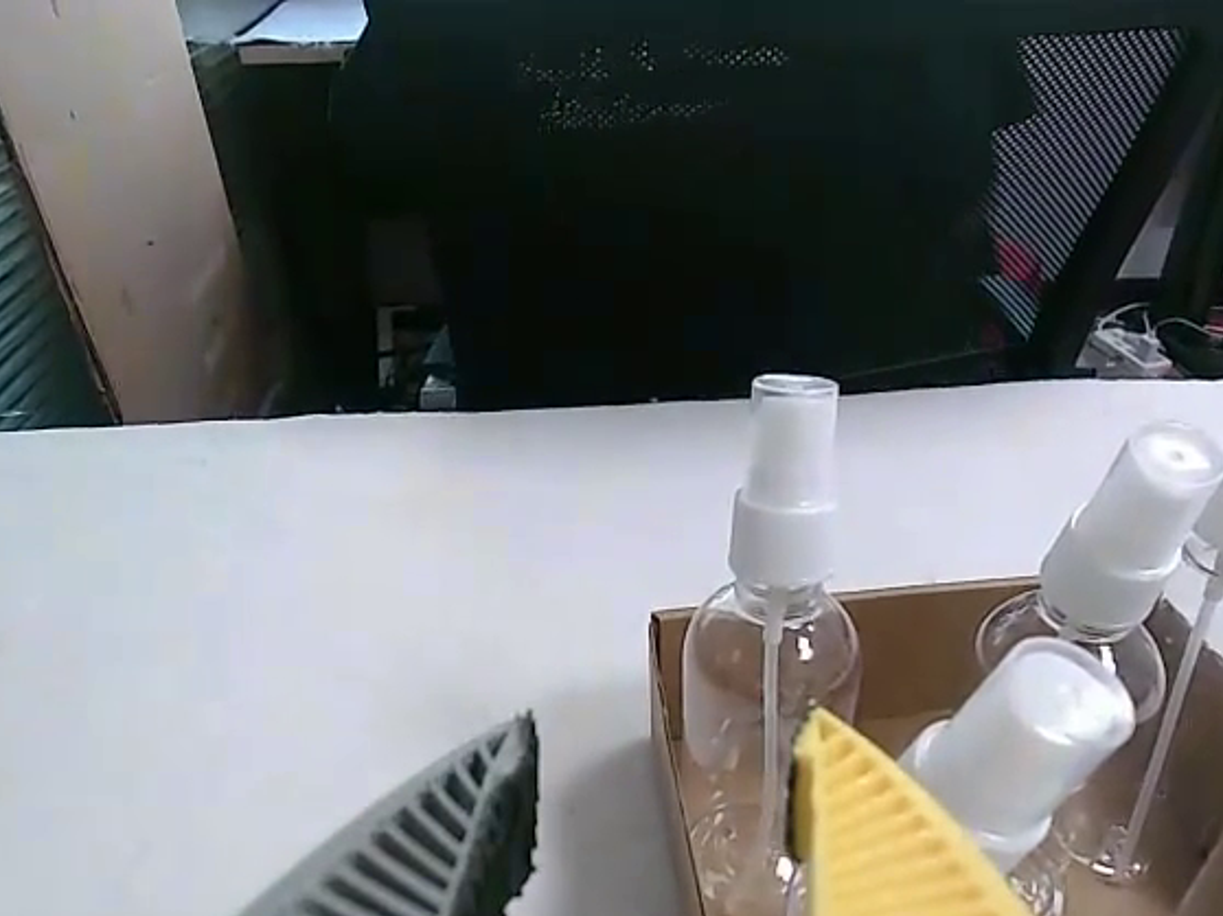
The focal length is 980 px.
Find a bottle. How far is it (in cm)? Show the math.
Location: (772, 647)
Opposite edges: (684, 643), (858, 643)
Span in the image = 858 - 684 = 174 px
Real span ≈ 4.2 cm
Distance from the camera = focal length · real span / span in the image = 980 · 4.2 / 174 = 23.7 cm
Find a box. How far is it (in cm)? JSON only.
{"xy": [917, 630], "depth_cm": 31.5}
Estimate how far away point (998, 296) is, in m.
0.652
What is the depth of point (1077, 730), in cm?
13.6
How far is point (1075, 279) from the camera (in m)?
0.654
